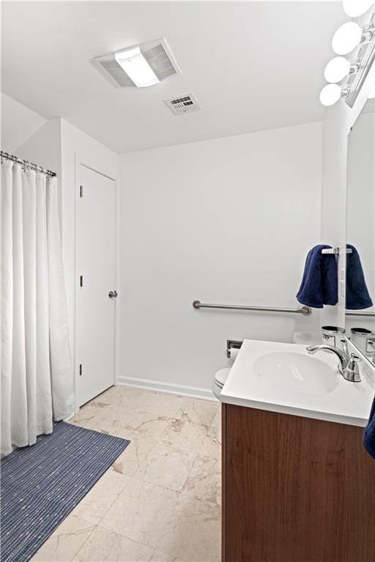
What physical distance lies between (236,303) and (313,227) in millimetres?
870

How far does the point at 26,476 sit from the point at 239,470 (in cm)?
139

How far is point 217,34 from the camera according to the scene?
128cm

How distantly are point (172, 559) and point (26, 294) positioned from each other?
5.41 ft

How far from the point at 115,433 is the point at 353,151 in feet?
7.59

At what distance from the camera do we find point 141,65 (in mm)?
1454

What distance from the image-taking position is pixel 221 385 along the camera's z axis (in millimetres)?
1761

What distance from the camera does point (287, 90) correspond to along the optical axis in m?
1.70

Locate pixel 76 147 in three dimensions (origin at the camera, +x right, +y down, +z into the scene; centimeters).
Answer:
(-91, -110, 218)

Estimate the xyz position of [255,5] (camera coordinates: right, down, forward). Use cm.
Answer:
(30, -119, 114)

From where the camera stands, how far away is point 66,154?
2070mm

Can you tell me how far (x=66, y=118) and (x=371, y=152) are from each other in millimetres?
2054

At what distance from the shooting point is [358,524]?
0.76 m

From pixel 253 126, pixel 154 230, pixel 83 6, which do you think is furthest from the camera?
pixel 154 230

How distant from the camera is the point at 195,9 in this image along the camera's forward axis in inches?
45.5

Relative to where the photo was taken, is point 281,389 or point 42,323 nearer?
point 281,389

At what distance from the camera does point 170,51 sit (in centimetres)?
137

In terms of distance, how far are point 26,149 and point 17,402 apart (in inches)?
74.5

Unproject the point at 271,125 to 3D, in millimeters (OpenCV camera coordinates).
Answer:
(670, -1244, 2115)

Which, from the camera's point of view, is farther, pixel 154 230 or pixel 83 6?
pixel 154 230

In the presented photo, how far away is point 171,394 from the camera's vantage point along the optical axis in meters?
2.54

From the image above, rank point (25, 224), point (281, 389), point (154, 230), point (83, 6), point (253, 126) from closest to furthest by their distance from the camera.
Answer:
point (281, 389) < point (83, 6) < point (25, 224) < point (253, 126) < point (154, 230)
